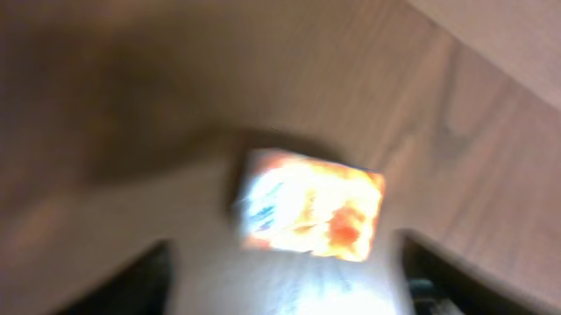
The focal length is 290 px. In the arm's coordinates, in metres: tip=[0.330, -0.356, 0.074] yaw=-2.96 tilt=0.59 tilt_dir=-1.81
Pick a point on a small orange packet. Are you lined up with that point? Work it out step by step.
Small orange packet: pixel (308, 202)
Where the gripper would land: (248, 231)
Offset right in the picture: about 0.032 m
Offset up in the picture: about 0.016 m
Picture right, in the arm's axes = (cos(yaw), sin(yaw)) = (cos(-2.96), sin(-2.96)) = (-0.984, -0.181)
Picture up, in the arm's axes = (-sin(yaw), cos(yaw)) = (0.181, -0.984)
Move = offset right * picture right + offset up * picture up = 0.032 * (-0.984, -0.181) + 0.016 * (0.181, -0.984) = (-0.029, -0.022) m
New position = tip + move = (0.330, -0.356) + (-0.029, -0.022) = (0.301, -0.378) m
Length of the move = sqrt((-0.029)^2 + (-0.022)^2) = 0.036 m
Lined up (within 0.02 m)? 0.036 >= 0.02, so no
